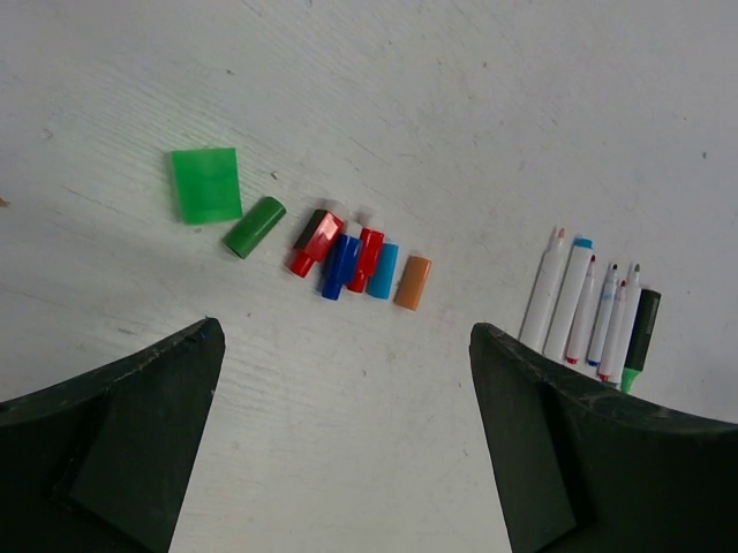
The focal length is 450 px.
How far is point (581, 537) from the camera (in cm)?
7.7
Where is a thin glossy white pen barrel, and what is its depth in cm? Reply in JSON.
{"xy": [611, 281], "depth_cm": 37.3}
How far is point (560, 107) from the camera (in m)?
0.305
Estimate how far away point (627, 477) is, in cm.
6.1
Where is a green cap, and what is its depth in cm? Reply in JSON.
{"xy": [262, 218], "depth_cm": 20.6}
